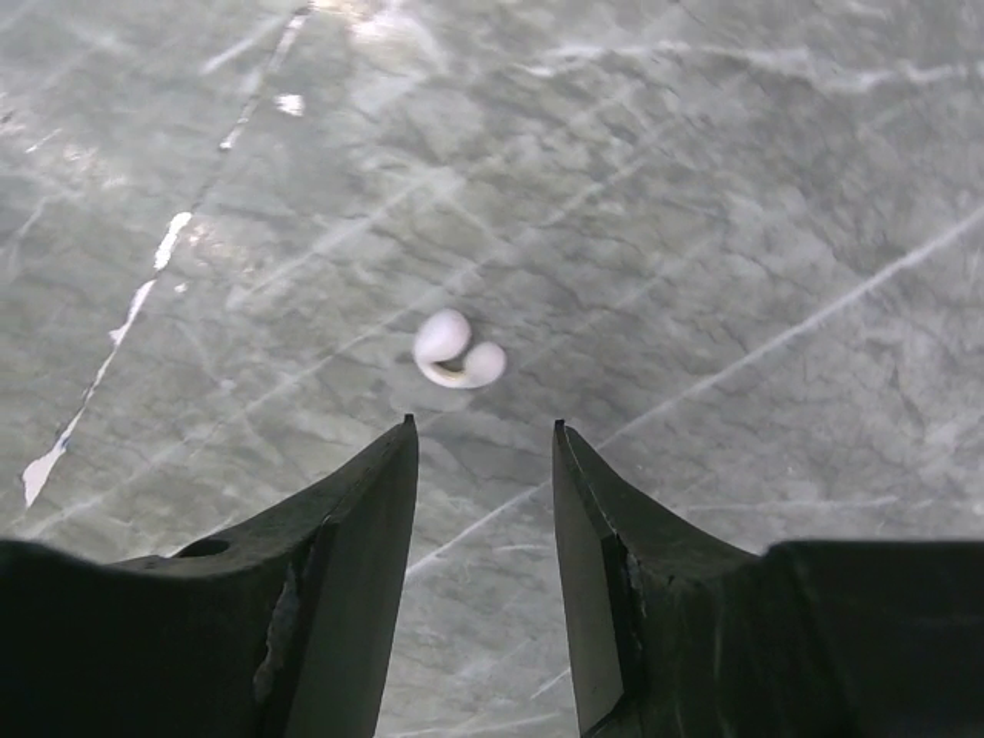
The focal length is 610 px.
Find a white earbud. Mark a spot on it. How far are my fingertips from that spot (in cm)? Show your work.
Where the fingertips would meet: at (481, 440), depth ≈ 14.9 cm
White earbud: at (442, 339), depth ≈ 18.7 cm
Forward = object depth - fingertip depth = 18.7 - 14.9 = 3.8 cm
Right of the fingertips ≈ -1.4 cm
Down from the fingertips ≈ -2.7 cm
Straight-line distance = √(forward² + right² + down²) = √(3.8² + (-1.4)² + (-2.7)²) = 4.9 cm
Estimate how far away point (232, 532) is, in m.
0.083
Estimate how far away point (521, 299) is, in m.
0.187
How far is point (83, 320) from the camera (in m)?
0.175
